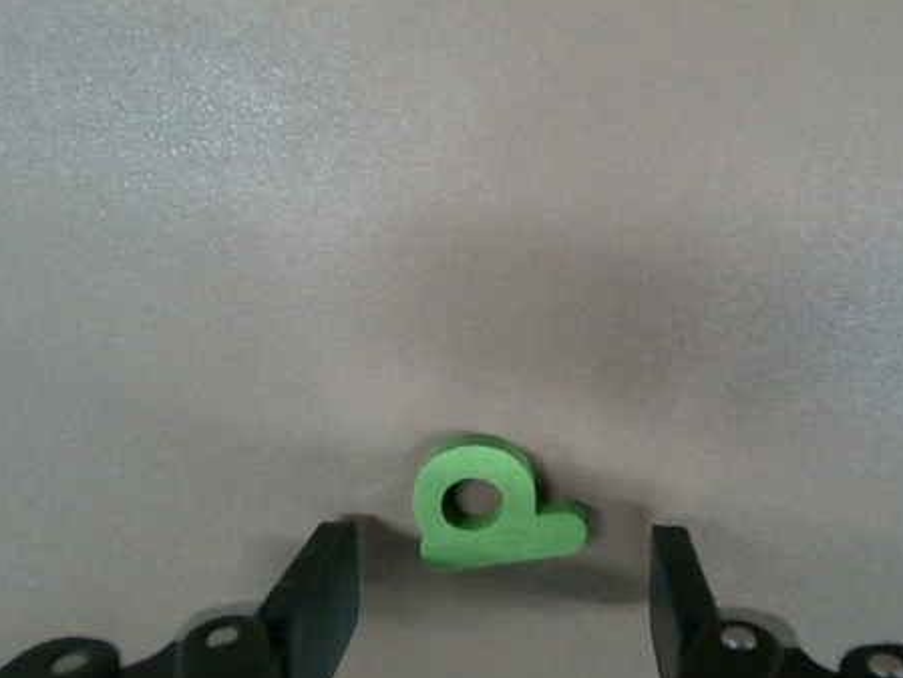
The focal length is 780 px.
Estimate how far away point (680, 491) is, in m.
0.160
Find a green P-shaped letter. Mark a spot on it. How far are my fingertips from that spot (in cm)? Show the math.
Where the fingertips would meet: pixel (500, 589), depth ≈ 16.4 cm
Green P-shaped letter: pixel (517, 532), depth ≈ 15.3 cm
Forward = object depth - fingertip depth = 15.3 - 16.4 = -1.1 cm
Right of the fingertips ≈ 0.4 cm
Down from the fingertips ≈ -1.6 cm
Distance = √(forward² + right² + down²) = √((-1.1)² + 0.4² + (-1.6)²) = 2.0 cm
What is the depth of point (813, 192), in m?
0.155
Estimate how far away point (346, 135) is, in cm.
15.1
